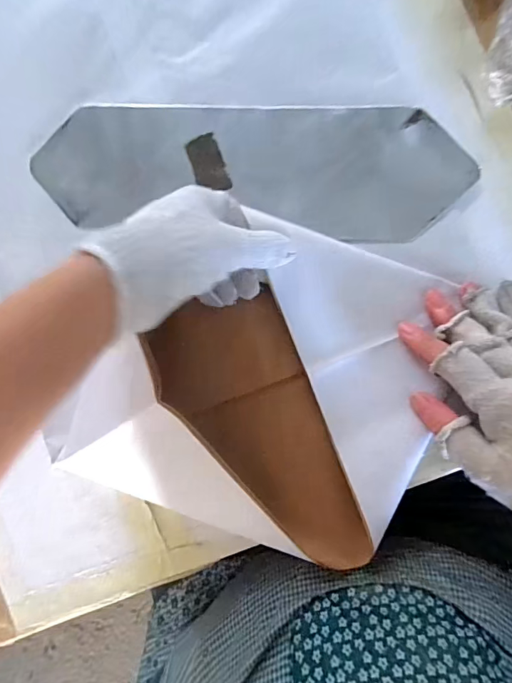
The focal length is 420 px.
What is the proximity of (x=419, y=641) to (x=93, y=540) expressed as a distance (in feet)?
0.812

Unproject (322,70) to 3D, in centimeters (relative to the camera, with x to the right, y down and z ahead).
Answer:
(4.9, -19.9, 30.9)

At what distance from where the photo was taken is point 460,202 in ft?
0.983

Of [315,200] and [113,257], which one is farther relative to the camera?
[315,200]

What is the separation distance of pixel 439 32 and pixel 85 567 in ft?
1.591

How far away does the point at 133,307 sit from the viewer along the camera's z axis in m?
0.216

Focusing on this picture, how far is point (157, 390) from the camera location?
0.849 ft

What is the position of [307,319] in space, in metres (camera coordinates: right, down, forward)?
(0.037, -0.016, 0.301)

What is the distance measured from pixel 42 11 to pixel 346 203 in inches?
11.43

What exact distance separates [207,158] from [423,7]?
183 millimetres

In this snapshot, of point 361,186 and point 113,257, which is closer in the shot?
point 113,257

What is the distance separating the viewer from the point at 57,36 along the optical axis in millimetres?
336

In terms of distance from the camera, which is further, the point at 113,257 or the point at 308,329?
the point at 308,329

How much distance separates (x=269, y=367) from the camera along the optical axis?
12.58 inches

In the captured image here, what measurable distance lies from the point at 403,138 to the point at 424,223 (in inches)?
2.45

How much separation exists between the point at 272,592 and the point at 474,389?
20.7cm

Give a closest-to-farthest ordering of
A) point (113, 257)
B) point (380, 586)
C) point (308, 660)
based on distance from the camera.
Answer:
point (113, 257) → point (308, 660) → point (380, 586)

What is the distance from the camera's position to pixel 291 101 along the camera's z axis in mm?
313

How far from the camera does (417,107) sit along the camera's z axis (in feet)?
0.988

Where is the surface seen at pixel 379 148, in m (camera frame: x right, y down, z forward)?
(0.089, -0.139, 0.305)

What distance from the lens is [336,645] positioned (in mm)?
265

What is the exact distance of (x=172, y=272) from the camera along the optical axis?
0.736 feet

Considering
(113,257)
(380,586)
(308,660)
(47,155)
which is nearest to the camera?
(113,257)
